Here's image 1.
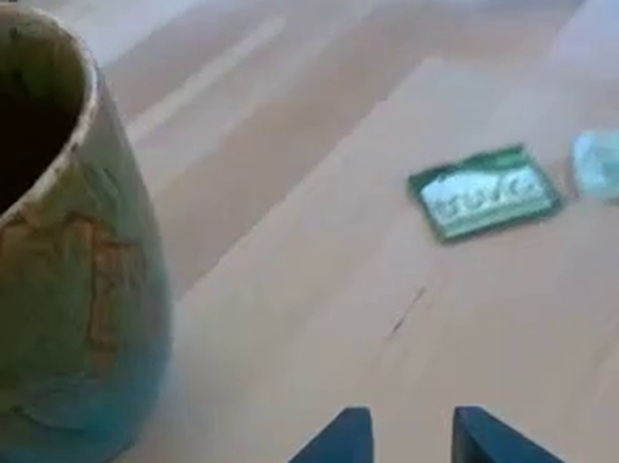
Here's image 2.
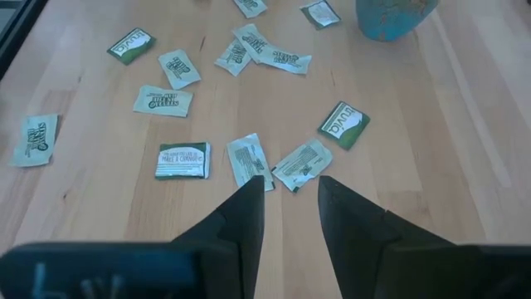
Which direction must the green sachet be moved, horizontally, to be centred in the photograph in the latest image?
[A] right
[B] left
A
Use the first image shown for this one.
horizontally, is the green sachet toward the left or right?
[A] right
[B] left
A
